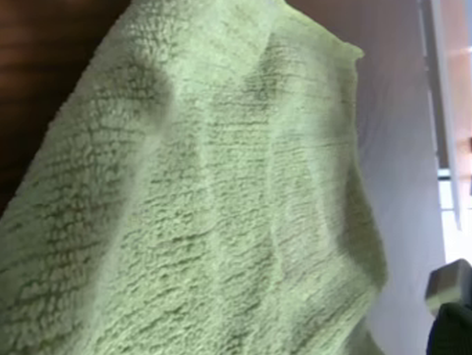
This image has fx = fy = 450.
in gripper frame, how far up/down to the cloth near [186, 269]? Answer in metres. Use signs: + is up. -0.023
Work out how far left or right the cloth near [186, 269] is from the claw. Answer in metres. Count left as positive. +0.010
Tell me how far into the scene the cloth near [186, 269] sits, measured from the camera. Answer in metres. 0.148
